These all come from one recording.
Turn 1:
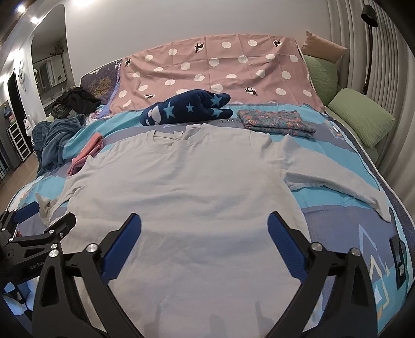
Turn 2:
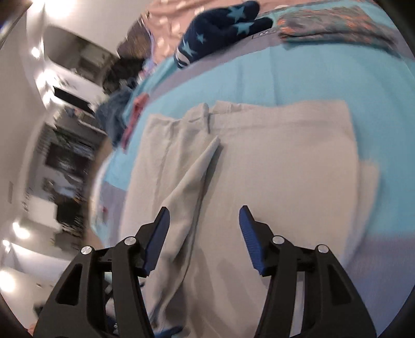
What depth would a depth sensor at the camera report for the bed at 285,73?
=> The bed at 285,73 lies at roughly 154 millimetres from the camera.
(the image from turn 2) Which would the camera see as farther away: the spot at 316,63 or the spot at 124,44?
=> Between the spot at 316,63 and the spot at 124,44, the object deeper in the scene is the spot at 124,44.
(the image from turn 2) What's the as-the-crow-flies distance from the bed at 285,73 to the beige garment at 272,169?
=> The straight-line distance between the bed at 285,73 and the beige garment at 272,169 is 129 millimetres.
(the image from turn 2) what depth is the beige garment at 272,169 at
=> The beige garment at 272,169 lies at roughly 132 millimetres from the camera.
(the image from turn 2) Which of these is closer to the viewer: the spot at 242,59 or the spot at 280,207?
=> Of the spot at 280,207 and the spot at 242,59, the one nearer the lens is the spot at 280,207.
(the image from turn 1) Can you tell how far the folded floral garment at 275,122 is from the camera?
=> The folded floral garment at 275,122 sits 389 millimetres from the camera.
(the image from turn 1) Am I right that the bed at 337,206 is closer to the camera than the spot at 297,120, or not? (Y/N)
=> Y
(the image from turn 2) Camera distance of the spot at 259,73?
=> Along the camera's viewing axis, the spot at 259,73 is 179 millimetres out.
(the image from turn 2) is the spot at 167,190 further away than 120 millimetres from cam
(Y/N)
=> Y
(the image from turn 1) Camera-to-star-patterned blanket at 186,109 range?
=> Along the camera's viewing axis, the star-patterned blanket at 186,109 is 451 millimetres out.
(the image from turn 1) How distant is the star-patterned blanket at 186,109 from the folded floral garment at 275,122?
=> Measured point to point, the folded floral garment at 275,122 and the star-patterned blanket at 186,109 are 257 millimetres apart.
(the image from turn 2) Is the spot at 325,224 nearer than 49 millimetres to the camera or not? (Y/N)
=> N
